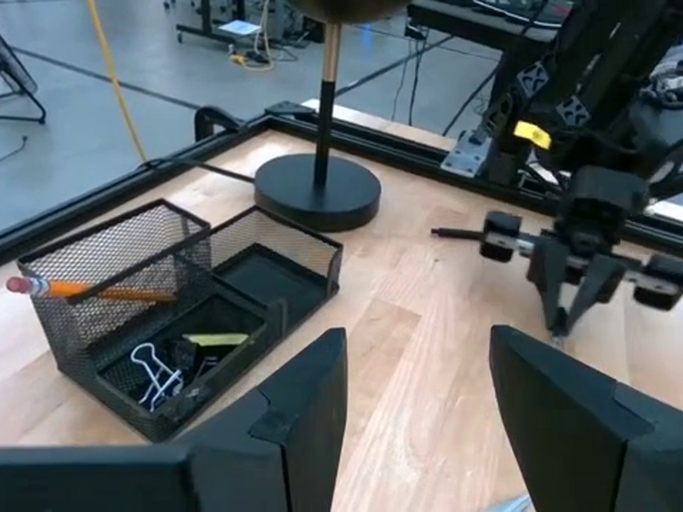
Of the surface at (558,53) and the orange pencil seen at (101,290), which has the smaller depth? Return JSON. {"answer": "orange pencil seen at (101,290)"}
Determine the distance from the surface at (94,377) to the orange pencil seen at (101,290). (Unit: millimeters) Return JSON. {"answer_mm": 63}
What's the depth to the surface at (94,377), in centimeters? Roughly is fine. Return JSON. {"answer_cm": 30}
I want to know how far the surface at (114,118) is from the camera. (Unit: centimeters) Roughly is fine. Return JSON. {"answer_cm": 286}
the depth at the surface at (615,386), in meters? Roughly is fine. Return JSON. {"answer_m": 0.07}
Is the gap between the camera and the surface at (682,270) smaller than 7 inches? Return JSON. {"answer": false}
